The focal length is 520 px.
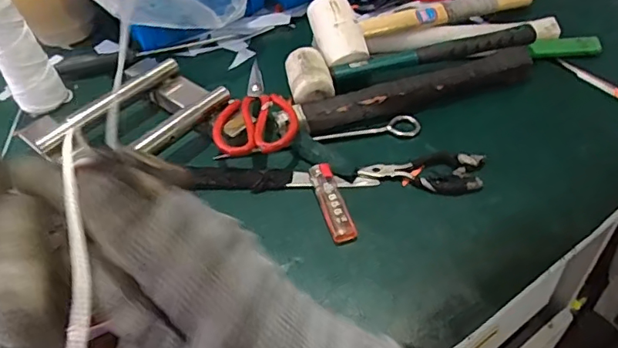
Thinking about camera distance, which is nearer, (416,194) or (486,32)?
(416,194)

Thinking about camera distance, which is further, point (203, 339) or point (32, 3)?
point (32, 3)

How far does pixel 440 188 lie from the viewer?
499 mm

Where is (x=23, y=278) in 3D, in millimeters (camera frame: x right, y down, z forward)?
(-98, 36, 180)

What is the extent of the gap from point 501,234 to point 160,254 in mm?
369

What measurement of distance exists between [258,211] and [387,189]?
0.126 metres

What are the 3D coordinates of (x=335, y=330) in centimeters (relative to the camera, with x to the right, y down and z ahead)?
(1.1, 6.3, 21.1)

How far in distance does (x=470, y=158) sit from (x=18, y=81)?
0.507 meters

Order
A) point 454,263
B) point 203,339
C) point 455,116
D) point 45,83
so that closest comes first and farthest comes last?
point 203,339, point 454,263, point 455,116, point 45,83

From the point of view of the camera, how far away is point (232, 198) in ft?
1.651

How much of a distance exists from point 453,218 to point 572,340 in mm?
804

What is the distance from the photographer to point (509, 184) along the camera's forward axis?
505 mm

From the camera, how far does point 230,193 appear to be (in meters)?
0.510

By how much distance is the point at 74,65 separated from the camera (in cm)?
66.9

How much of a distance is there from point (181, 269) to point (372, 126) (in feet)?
1.349

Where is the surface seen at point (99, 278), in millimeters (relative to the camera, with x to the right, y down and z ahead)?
(-78, 39, 194)

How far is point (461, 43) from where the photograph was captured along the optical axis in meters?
0.592

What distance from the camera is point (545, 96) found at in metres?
0.570

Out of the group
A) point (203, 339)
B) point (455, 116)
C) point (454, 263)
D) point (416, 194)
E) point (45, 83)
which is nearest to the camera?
point (203, 339)

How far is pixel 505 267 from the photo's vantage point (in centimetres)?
44.7

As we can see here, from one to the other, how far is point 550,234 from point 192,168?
0.352 meters

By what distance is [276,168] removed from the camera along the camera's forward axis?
535 mm
